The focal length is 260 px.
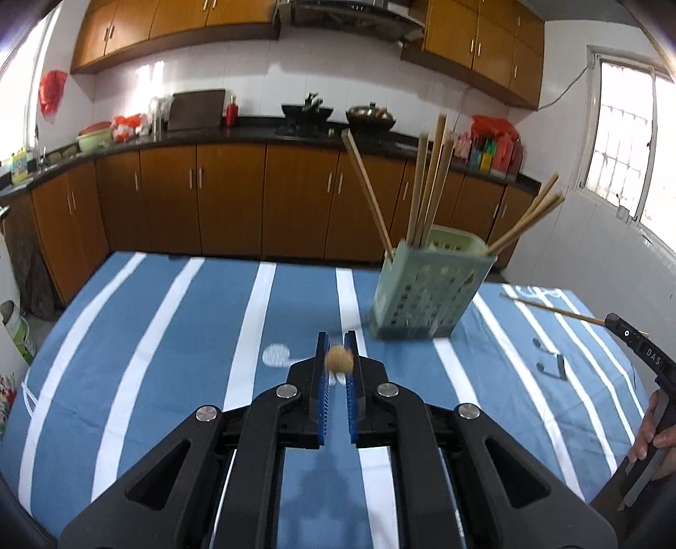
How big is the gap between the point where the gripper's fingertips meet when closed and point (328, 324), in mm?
223

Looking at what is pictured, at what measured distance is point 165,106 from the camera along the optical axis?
1256 millimetres

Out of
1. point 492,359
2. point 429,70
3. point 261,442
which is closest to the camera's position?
point 261,442

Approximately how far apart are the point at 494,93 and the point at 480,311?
2.147m

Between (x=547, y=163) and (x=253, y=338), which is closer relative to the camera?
(x=253, y=338)

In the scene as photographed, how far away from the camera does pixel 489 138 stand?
5.390 feet

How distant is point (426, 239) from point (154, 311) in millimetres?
362

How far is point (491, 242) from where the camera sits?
1735 millimetres

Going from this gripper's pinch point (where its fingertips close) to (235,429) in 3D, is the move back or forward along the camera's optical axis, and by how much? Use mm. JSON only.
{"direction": "back", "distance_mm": 69}

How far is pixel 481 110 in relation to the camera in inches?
65.19

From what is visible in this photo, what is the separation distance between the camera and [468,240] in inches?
12.82

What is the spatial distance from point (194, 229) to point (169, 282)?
118.4 cm

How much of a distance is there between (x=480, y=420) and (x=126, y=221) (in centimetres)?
183.7

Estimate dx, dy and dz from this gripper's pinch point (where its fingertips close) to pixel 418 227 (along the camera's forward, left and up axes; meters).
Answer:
(0.103, -0.077, 0.079)

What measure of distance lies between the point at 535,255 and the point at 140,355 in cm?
226.0

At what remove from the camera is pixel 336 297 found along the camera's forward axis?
1.312 feet

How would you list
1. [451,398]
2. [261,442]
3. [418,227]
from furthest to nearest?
[451,398], [418,227], [261,442]

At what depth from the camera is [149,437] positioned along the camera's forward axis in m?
0.166

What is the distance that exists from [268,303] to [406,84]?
1.965 meters

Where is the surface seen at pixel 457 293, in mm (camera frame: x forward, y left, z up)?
(309, -154, -24)

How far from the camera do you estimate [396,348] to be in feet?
1.088

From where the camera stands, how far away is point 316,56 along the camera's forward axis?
134.0 cm

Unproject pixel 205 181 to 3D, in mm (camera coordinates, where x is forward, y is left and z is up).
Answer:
(1220, 706, 500)

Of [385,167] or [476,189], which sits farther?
[476,189]

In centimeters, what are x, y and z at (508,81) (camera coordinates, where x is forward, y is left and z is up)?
(120.4, -126.4, 142.4)

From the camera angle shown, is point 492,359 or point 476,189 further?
point 476,189

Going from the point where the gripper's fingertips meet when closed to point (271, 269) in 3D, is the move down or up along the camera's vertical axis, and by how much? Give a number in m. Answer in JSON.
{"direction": "up", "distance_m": 0.043}
